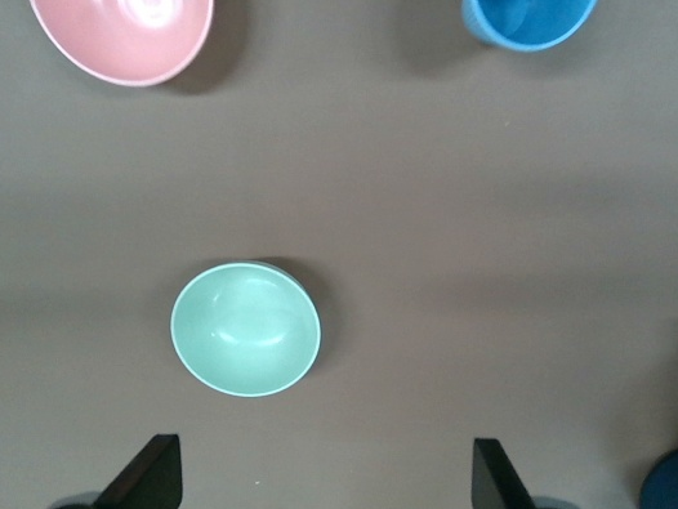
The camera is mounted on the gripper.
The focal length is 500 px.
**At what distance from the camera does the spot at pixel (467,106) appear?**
I'd estimate 43.6 cm.

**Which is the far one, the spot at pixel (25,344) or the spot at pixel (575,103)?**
The spot at pixel (25,344) is the more distant one.

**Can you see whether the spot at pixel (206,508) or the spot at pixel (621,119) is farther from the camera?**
I think the spot at pixel (206,508).

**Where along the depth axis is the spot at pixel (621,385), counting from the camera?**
51.6 cm from the camera.

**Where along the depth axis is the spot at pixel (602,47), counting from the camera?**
I'd estimate 41.5 cm.

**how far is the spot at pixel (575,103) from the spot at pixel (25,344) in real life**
roughly 59.1 cm

